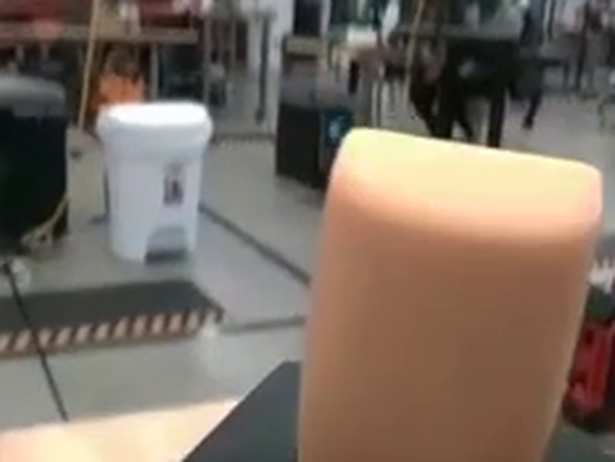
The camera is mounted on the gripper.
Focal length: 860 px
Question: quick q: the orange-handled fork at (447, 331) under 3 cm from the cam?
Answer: no

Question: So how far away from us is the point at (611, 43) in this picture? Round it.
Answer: 496 cm

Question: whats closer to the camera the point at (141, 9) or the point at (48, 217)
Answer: the point at (48, 217)

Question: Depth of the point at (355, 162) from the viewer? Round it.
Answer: 7 cm

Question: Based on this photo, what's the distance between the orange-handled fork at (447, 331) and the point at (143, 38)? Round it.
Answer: 513 cm

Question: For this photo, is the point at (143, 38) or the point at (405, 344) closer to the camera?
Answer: the point at (405, 344)

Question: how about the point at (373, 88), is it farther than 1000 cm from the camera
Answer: no

